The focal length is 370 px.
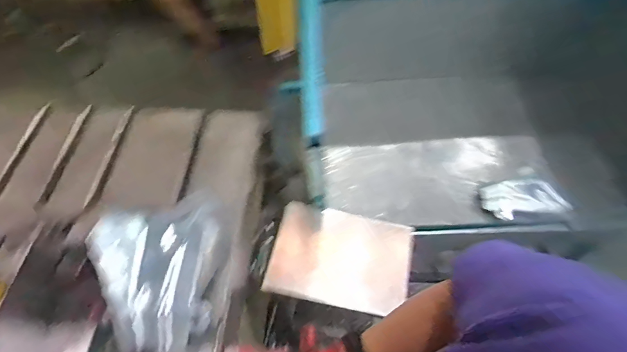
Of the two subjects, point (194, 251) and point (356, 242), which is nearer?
point (194, 251)

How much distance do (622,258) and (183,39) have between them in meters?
2.42

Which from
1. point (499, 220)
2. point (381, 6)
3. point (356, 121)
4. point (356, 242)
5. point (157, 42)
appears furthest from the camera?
point (157, 42)

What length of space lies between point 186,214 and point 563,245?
3.311 feet

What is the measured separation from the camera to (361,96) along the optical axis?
163.7 cm

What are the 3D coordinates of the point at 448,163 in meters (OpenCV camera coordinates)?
(0.454, -0.042, 1.254)

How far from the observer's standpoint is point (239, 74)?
248.8cm

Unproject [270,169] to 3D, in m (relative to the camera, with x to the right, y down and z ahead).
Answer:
(-0.118, -0.019, 1.028)

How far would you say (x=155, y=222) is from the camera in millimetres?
551

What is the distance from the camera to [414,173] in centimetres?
128.9

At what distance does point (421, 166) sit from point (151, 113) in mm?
862

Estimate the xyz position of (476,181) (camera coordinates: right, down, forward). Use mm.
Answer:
(526, 18, 1199)

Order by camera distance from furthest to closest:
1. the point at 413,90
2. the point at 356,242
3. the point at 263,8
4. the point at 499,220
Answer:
the point at 413,90 > the point at 499,220 > the point at 356,242 > the point at 263,8

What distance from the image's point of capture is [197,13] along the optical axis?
2.28m

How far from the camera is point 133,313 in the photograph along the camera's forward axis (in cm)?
52.4

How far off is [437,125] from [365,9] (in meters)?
0.56

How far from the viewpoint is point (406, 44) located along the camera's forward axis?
4.412ft

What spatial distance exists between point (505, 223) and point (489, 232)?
0.07 metres

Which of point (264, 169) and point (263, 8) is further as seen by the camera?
point (264, 169)

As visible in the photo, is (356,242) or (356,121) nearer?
(356,242)

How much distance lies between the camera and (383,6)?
1.34 metres

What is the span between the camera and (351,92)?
1653 mm

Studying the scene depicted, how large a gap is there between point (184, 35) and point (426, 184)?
1887 millimetres
